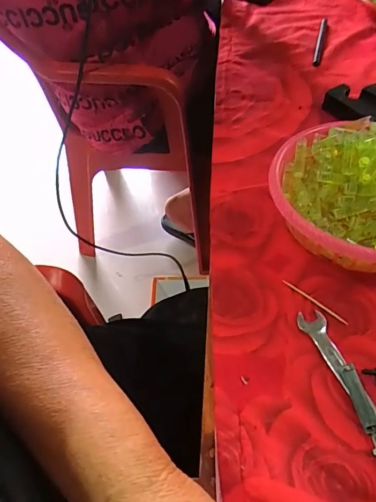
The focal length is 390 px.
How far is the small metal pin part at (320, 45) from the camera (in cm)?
59.7
